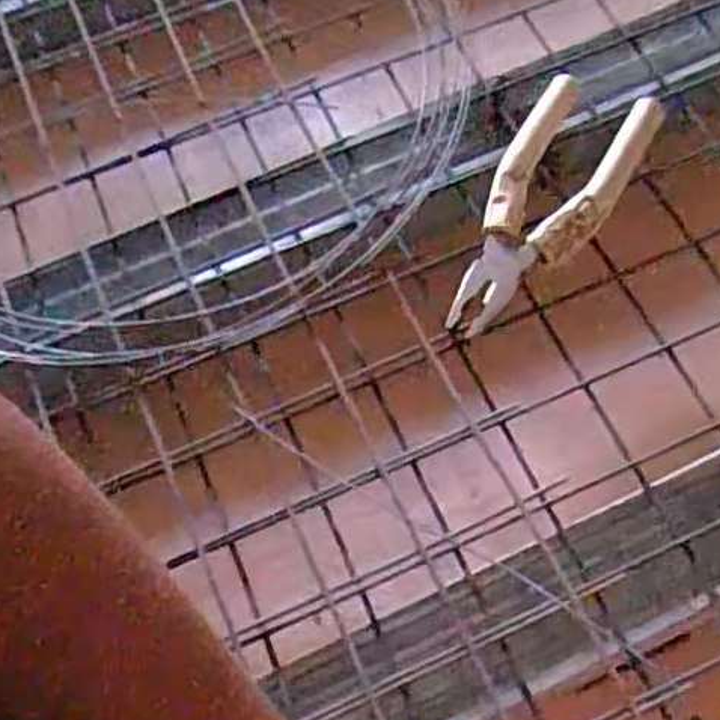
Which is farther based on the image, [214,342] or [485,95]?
[485,95]

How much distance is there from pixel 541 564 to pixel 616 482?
0.063 meters

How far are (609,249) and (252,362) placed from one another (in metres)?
0.233

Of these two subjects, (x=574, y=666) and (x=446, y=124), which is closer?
(x=574, y=666)

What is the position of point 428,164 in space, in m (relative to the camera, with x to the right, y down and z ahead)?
(0.048, -0.135, 0.632)

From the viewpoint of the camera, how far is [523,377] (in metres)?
0.533

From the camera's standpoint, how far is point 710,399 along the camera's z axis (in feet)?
1.695

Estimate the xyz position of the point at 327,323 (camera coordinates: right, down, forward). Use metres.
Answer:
(-0.019, -0.022, 0.554)

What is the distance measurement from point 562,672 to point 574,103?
0.376 metres

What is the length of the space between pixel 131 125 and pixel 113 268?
0.120 meters

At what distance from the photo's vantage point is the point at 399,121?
0.646m

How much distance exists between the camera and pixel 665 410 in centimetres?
51.4

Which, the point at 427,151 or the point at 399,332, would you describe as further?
the point at 427,151

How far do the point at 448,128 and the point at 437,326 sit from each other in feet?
0.582

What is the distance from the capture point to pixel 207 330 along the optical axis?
0.554m

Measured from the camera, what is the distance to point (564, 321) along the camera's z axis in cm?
54.7

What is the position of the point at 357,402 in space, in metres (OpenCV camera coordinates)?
(-0.001, 0.026, 0.536)

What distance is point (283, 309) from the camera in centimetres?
55.8

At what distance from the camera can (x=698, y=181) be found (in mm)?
594

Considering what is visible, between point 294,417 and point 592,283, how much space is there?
20.2cm

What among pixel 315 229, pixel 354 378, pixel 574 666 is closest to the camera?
pixel 574 666

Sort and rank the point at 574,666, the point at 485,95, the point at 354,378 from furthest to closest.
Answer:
the point at 485,95 > the point at 354,378 > the point at 574,666

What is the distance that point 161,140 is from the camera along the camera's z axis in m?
0.652
